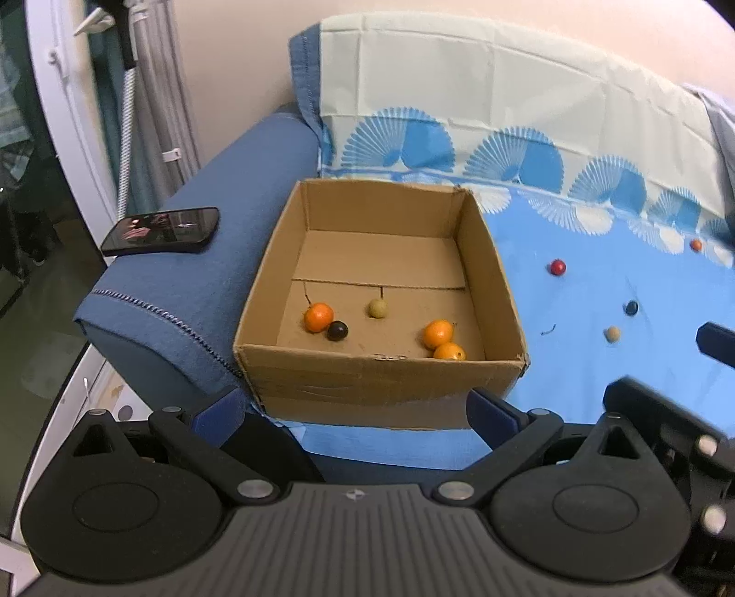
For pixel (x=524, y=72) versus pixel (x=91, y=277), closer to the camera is pixel (x=524, y=72).
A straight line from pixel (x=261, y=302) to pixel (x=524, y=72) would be 752 mm long.
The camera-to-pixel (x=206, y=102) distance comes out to 872 mm.
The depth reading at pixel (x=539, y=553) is 37 mm.
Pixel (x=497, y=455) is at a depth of 71 mm.
